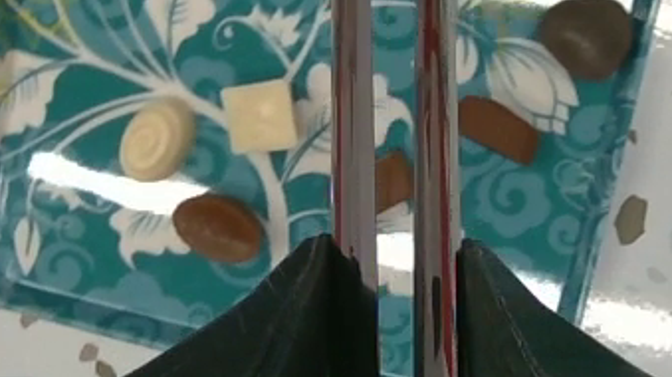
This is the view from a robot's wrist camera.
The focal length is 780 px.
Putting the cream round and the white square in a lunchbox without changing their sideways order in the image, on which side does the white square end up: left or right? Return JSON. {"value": "right"}
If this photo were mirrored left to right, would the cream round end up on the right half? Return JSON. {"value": "yes"}
